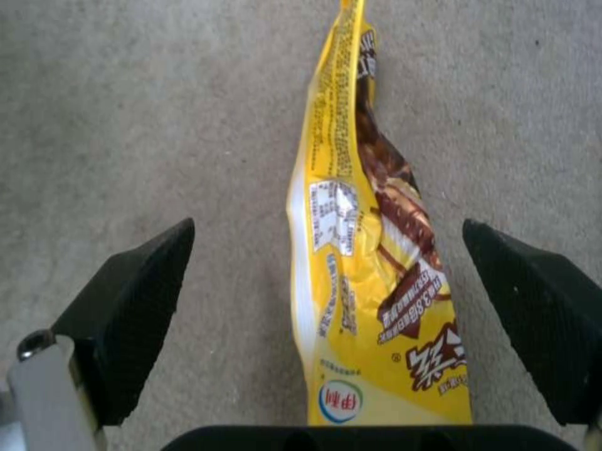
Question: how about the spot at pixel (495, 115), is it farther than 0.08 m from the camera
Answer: Yes.

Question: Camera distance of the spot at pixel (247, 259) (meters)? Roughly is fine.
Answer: ~0.16 m.

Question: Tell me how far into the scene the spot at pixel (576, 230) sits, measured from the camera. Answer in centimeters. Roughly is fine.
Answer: ~17 cm.

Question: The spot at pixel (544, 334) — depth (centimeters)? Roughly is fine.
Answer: ~8 cm.

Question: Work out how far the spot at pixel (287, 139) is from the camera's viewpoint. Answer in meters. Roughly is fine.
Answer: ~0.18 m.

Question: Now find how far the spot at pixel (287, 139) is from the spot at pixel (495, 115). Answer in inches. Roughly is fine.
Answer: ~5 in.

